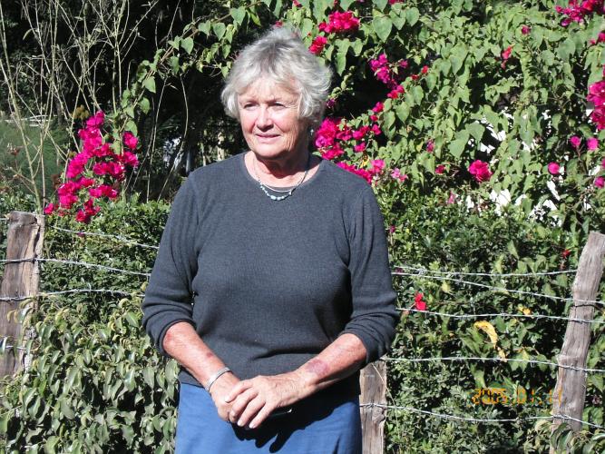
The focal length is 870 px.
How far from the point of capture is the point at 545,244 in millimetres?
3797

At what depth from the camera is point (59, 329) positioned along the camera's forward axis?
3289 mm

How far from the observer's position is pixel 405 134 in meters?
5.60

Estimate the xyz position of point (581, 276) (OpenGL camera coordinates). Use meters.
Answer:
(1.01, -0.18, -3.14)

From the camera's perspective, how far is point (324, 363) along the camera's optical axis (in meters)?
1.95

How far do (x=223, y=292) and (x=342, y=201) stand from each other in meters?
0.36

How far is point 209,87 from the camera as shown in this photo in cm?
1078

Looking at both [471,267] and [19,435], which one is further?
[471,267]

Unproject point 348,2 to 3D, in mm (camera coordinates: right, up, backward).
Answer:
(311, 1509, -5824)

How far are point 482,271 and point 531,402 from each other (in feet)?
1.99

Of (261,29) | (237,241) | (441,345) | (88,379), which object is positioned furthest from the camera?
(261,29)

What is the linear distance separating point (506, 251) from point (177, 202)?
2.13 meters

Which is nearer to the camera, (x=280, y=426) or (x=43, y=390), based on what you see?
(x=280, y=426)

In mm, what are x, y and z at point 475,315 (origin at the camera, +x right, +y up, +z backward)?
(710, -362, -3549)

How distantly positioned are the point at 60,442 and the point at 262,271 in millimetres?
1608

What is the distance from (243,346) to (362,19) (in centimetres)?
449

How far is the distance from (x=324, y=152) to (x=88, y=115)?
3344 millimetres

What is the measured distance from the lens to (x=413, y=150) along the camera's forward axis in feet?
18.0

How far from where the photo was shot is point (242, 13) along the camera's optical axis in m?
6.31

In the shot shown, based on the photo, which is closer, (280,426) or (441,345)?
(280,426)

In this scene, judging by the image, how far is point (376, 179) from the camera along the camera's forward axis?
5227mm

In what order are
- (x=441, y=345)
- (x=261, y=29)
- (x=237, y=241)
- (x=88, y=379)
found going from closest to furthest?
(x=237, y=241), (x=88, y=379), (x=441, y=345), (x=261, y=29)

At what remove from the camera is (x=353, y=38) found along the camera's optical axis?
605 centimetres
